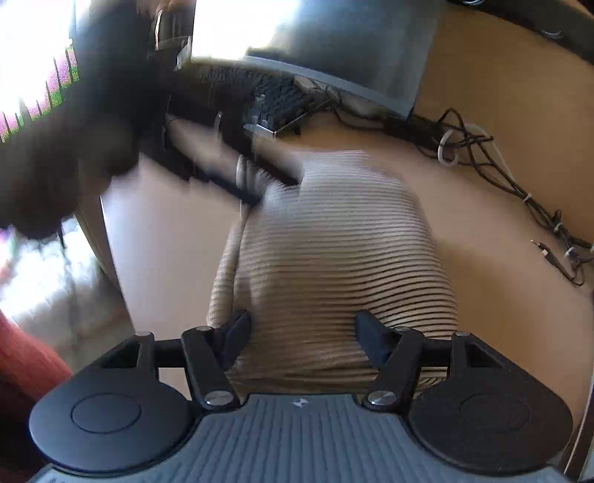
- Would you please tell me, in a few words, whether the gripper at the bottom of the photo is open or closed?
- It is open.
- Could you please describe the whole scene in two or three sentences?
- A striped piece of fabric lies bunched up on a light brown table, with a gripper in the foreground and another dark, blurry mechanical arm reaching in from the left. Behind the fabric are a monitor, a black keyboard and some tangled cables. Bright light comes in at the upper left.
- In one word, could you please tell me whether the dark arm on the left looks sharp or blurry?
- Blurry
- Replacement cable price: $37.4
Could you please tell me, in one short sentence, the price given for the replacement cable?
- The replacement cable costs $37.4.
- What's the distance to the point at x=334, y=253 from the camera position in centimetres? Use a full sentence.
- The estimated depth of the point at x=334, y=253 from the camera is 15.0 cm.
